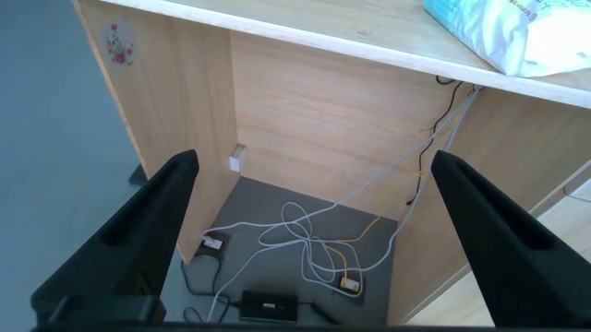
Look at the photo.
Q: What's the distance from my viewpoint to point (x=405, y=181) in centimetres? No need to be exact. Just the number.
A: 107
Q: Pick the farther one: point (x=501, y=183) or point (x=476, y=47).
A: point (x=501, y=183)
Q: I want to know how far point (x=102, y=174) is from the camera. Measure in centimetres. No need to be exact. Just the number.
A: 129
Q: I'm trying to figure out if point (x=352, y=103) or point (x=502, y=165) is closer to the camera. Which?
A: point (x=502, y=165)
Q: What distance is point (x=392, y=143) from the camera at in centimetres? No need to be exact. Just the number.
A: 98
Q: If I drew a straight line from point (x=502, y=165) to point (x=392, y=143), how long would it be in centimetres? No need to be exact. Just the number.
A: 41
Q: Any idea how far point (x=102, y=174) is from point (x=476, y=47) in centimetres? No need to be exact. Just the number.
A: 140
